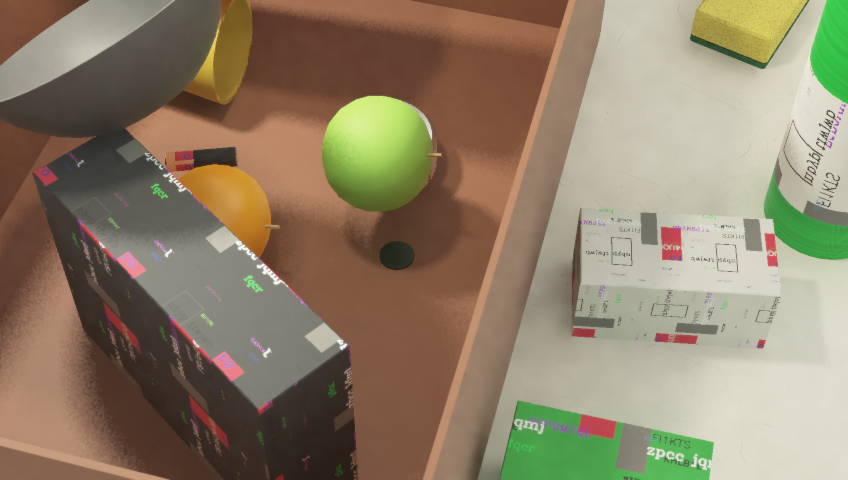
Report the depth value at the box located at (674, 278). Use meters. Format: JSON -> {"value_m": 0.920}
Report the depth value at the battery located at (201, 158). Use meters. Format: JSON -> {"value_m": 0.978}
Report the depth value at the coin located at (396, 255). Use meters. Format: JSON -> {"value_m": 1.004}
